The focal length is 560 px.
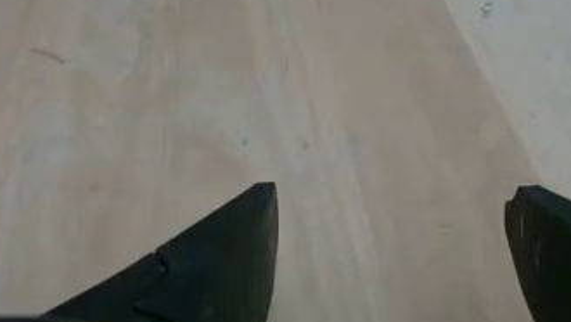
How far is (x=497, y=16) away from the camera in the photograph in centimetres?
19.4

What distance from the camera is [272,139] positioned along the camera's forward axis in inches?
6.04

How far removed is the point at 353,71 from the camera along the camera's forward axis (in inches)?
6.77

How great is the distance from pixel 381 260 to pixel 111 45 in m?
0.107

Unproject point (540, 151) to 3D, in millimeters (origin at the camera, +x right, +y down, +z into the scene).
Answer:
(71, -3, 151)

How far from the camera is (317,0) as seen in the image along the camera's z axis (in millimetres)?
197

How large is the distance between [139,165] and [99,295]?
82mm

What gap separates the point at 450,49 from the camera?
18.0cm

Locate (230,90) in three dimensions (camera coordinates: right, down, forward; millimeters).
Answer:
(-15, -21, 166)

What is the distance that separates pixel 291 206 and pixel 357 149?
0.026 meters

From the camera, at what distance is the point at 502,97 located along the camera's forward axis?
165 mm

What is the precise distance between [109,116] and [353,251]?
0.076 meters

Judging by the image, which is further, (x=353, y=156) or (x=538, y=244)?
(x=353, y=156)

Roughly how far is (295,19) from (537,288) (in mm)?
125

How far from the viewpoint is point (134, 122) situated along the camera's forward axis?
15.6cm

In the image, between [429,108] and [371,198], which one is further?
[429,108]

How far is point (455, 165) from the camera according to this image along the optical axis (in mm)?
148

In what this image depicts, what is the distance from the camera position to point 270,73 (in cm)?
17.1

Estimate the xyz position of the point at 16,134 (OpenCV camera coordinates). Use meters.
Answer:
(-0.069, -0.007, 0.153)

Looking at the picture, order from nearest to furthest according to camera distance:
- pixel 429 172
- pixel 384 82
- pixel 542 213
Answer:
pixel 542 213
pixel 429 172
pixel 384 82

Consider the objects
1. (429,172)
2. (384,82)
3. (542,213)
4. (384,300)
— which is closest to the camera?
(542,213)

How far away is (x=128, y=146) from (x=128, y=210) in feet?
0.067

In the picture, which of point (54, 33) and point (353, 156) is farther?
point (54, 33)
